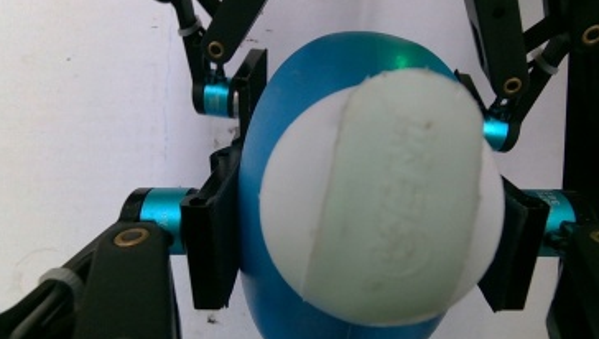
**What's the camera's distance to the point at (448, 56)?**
26.1cm

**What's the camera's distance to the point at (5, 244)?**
28.7cm

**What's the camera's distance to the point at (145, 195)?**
8.9cm

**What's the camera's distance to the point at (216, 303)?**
8.4cm

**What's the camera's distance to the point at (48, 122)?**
28.3cm

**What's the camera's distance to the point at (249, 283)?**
8.8cm

